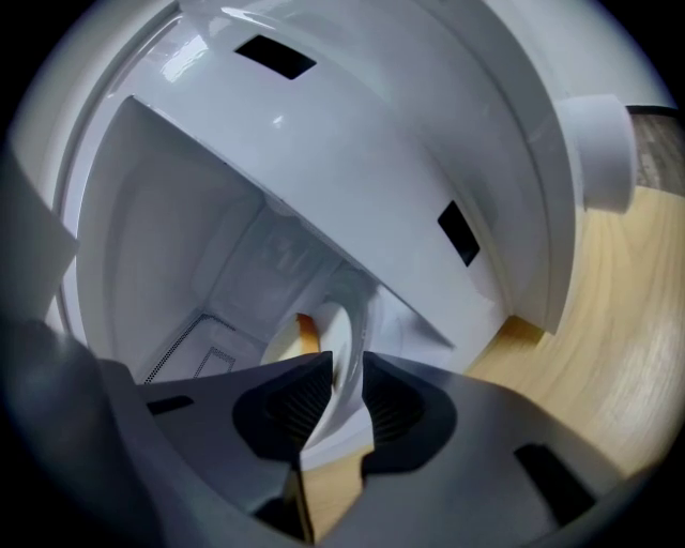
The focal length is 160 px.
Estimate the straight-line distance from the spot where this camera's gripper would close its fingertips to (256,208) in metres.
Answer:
0.254

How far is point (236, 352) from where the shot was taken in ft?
0.927

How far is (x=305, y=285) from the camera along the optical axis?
0.331 metres

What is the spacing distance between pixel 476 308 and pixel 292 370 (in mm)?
96

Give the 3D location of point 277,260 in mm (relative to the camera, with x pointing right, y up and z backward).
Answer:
(-129, 26, -299)

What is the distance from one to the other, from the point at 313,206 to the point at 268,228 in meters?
0.273

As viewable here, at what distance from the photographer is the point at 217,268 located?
0.816 feet

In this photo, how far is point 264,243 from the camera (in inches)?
10.93

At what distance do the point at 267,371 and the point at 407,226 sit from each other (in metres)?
0.087

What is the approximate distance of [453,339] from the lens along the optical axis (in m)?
0.067

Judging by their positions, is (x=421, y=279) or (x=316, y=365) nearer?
(x=421, y=279)

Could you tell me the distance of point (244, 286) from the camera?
0.961 feet

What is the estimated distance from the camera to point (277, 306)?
13.05 inches

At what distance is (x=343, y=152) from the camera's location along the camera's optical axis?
34 millimetres

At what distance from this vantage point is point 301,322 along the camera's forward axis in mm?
165

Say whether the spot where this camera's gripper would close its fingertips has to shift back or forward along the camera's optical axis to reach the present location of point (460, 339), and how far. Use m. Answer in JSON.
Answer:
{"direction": "back", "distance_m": 0.038}

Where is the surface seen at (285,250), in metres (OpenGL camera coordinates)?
(-0.113, 0.044, -0.298)

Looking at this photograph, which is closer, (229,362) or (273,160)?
(273,160)

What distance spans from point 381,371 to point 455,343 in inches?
1.65

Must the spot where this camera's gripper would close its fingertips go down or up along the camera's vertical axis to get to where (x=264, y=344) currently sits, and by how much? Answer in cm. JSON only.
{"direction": "down", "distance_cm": 10.8}

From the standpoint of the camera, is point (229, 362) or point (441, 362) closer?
point (441, 362)

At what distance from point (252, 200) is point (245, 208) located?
1.6cm

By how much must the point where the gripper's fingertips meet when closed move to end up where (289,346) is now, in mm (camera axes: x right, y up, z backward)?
(-47, -19, -42)

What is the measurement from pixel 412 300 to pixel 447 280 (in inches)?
0.63

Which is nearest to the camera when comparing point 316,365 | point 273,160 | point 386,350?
point 273,160

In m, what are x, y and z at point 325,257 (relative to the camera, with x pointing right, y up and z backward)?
(-0.036, 0.033, -0.317)

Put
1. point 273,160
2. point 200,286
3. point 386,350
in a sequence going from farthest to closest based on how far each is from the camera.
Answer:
point 200,286 → point 386,350 → point 273,160
